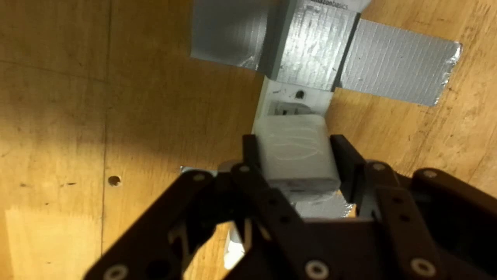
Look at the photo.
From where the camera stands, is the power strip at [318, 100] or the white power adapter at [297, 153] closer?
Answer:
the white power adapter
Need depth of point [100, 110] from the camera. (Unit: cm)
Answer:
20.6 centimetres
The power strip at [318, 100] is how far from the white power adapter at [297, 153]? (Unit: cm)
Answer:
4.9 centimetres
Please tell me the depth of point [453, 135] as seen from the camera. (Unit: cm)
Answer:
23.3 centimetres
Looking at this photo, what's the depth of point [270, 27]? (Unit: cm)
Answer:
19.1 centimetres
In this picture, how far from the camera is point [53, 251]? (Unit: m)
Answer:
0.253 metres
